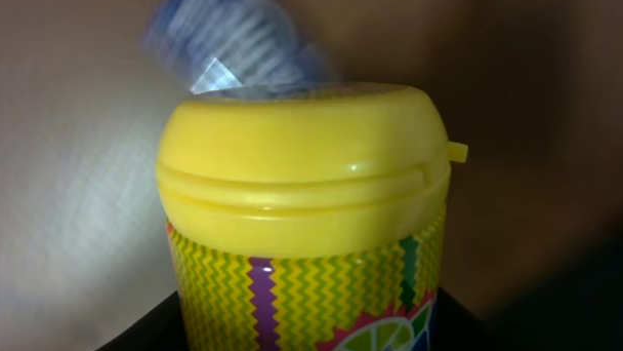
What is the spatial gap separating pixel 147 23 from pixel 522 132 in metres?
0.192

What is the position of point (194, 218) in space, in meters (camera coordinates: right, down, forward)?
(-0.020, 0.007, 0.057)

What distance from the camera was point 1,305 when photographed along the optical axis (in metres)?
0.169

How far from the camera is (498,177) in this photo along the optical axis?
0.176 meters

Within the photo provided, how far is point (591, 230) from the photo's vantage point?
186mm

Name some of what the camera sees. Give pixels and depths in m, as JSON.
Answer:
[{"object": "yellow-lidded tub", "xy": [302, 198], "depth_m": 0.052}]

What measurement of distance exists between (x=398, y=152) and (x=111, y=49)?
0.502ft

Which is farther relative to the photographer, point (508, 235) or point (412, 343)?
point (508, 235)

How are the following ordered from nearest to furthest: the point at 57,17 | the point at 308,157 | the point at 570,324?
the point at 308,157
the point at 57,17
the point at 570,324

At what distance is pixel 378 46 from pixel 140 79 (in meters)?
0.114

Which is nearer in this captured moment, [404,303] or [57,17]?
[404,303]

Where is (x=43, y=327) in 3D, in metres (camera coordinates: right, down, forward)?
(-0.141, 0.080, 0.173)

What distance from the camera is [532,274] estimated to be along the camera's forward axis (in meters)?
0.188

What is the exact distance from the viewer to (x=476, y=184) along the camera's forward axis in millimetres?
176

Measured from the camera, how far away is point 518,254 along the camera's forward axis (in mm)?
186

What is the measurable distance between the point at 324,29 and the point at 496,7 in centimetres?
8.5

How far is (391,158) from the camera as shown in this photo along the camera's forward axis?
5.5 centimetres

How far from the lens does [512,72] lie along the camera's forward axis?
0.167 meters
